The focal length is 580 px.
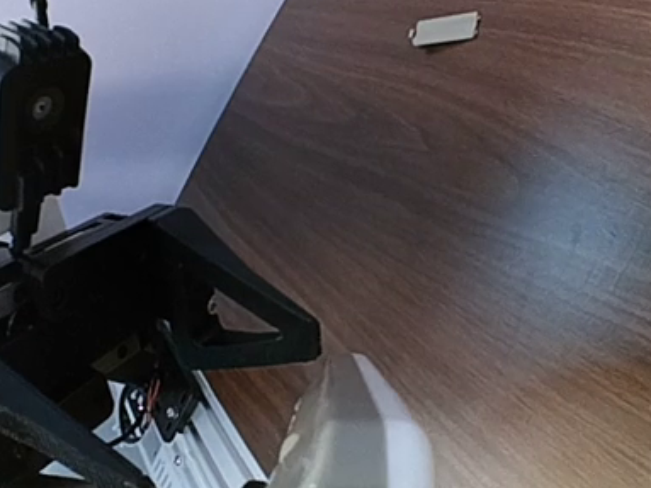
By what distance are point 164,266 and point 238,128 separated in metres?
0.445

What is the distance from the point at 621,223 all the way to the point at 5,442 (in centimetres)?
29.0

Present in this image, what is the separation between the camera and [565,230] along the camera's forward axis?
0.302 metres

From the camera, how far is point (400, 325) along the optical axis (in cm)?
37.2

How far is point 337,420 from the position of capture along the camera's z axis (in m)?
0.069

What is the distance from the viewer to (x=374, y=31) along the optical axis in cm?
49.8

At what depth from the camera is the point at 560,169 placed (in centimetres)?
31.5

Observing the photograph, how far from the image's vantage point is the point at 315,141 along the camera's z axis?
511 mm

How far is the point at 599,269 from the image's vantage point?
28.0 centimetres

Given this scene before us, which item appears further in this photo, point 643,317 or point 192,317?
point 643,317

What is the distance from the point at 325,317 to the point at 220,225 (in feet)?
0.691

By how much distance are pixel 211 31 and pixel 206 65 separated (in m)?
0.044

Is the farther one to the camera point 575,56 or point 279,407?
point 279,407

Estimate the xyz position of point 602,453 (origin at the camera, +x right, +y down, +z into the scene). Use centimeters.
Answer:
(13.4, 10.4, 24.7)

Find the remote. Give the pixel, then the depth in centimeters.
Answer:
[350,482], 6.0 centimeters

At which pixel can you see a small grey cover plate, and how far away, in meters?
[444,28], 0.421 meters

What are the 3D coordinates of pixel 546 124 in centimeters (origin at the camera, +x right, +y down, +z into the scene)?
(13.6, -7.1, 33.1)

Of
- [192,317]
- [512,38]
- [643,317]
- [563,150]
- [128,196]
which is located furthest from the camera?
[128,196]

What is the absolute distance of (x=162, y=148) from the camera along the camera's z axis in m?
0.716
